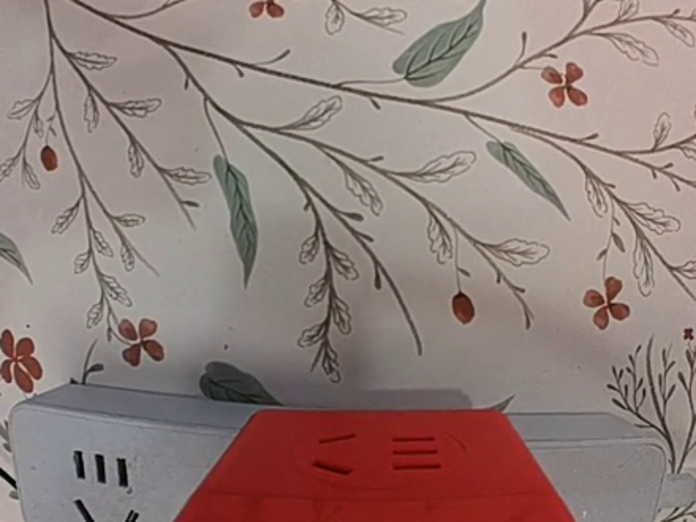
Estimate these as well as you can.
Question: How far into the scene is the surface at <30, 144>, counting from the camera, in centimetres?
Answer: The depth is 14.5 cm.

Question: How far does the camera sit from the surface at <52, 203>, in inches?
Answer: 5.7 in.

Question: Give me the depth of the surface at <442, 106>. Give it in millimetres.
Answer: Looks like 139 mm.

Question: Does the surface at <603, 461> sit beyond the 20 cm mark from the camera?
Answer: no

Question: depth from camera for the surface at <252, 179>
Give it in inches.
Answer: Around 5.6 in.

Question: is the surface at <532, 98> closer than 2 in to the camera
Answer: no

